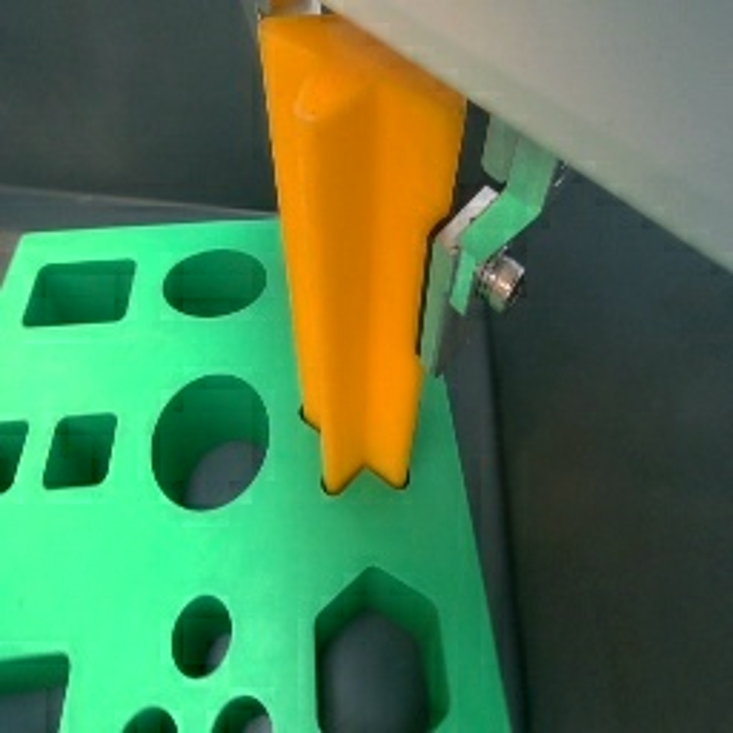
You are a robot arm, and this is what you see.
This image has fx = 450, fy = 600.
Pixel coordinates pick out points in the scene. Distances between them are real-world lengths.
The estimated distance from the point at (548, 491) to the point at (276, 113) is 0.20 m.
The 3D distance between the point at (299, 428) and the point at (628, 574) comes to 0.15 m.
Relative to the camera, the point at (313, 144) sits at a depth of 0.10 m.
